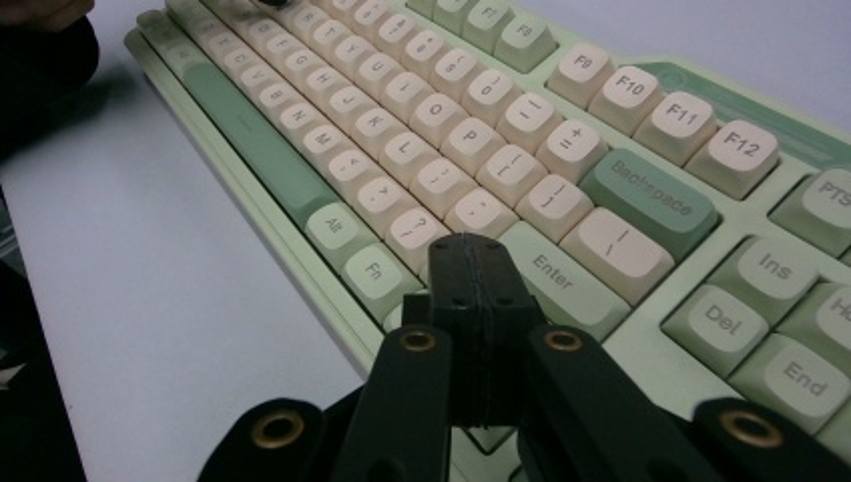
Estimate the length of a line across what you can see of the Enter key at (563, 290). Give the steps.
Physical size: about 3.9 cm
Opposite edges: (499, 239), (611, 328)
Size in pixels = sqrt((611 - 499)^2 + (328 - 239)^2) = 143 px
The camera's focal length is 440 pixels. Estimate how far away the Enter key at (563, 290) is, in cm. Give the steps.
Depth = focal length * physical size / size in pixels = 440 * 3.9 / 143 = 12.0 cm
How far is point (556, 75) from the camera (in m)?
0.156
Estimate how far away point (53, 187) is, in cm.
22.5
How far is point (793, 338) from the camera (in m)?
0.106
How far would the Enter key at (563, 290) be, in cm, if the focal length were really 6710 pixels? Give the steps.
Depth = focal length * physical size / size in pixels = 6710 * 3.9 / 143 = 183.0 cm
